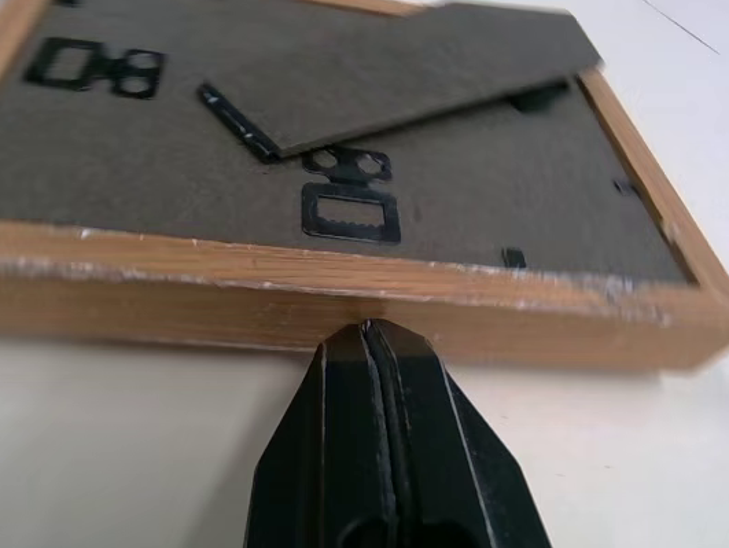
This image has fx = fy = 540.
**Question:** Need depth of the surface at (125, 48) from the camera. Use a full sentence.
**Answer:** The image puts the surface at (125, 48) at a depth of 12.7 cm.

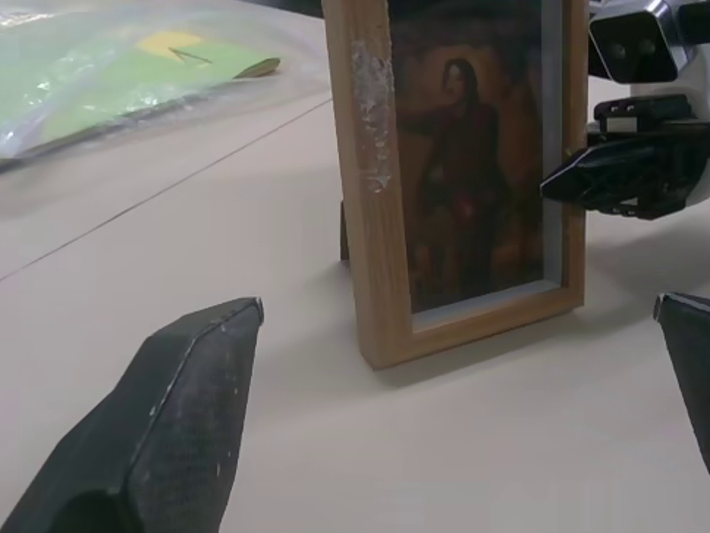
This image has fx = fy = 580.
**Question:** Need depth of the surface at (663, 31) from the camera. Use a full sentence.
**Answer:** The image puts the surface at (663, 31) at a depth of 24.1 cm.

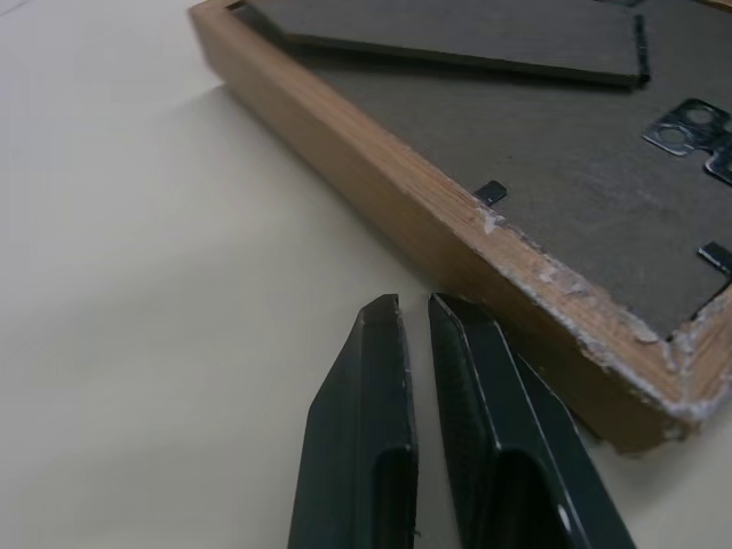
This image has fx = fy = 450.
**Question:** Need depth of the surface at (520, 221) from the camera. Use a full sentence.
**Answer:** The image puts the surface at (520, 221) at a depth of 9.4 cm.

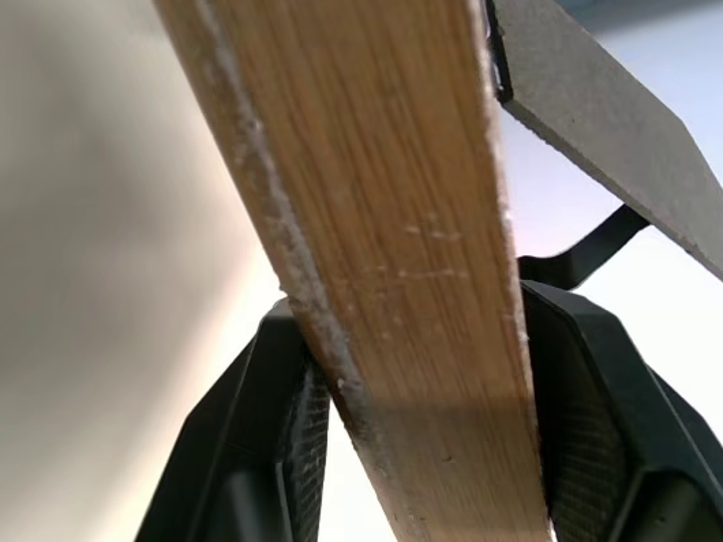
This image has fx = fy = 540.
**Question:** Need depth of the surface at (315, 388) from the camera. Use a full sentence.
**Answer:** The image puts the surface at (315, 388) at a depth of 7.6 cm.

